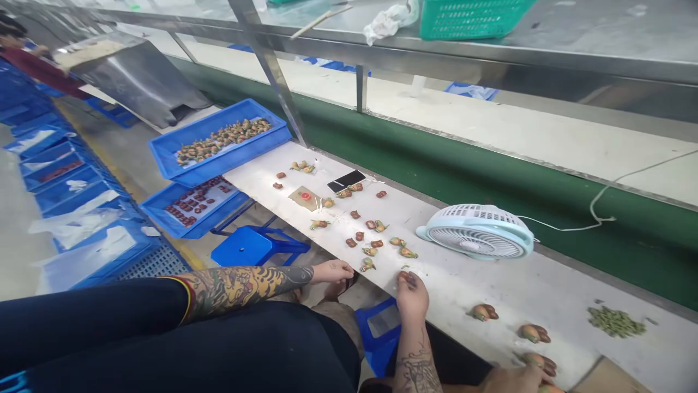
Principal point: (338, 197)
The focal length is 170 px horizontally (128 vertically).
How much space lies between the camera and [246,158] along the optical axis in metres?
0.838

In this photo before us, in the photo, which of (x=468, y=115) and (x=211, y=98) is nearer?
(x=468, y=115)

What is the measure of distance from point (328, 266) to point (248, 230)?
0.750 metres

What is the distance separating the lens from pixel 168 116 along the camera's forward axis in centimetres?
107.0

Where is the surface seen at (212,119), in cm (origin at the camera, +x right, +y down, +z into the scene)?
(-67.2, -55.3, 91.0)

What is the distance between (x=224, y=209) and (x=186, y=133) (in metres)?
0.559

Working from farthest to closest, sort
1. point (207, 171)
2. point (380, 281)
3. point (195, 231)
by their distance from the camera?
1. point (195, 231)
2. point (207, 171)
3. point (380, 281)

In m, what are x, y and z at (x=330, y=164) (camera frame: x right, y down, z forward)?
(-0.032, -0.201, 0.769)

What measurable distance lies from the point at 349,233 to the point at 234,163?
27.66 inches

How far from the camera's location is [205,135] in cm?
95.0

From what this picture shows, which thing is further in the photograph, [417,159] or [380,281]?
[417,159]

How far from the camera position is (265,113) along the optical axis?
90.7 centimetres

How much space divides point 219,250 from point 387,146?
115.6 centimetres

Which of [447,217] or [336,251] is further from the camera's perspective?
[336,251]

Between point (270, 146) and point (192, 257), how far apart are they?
1578 millimetres

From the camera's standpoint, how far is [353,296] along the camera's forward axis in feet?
3.724

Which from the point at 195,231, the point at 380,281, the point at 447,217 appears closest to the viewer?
the point at 447,217

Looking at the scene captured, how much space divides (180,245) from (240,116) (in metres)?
1.682

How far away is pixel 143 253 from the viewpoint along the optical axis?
5.224ft

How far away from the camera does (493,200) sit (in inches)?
24.55

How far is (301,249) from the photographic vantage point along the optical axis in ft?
4.222

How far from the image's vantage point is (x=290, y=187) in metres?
0.739

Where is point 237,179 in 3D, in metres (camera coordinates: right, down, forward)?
(-0.471, -0.113, 0.801)
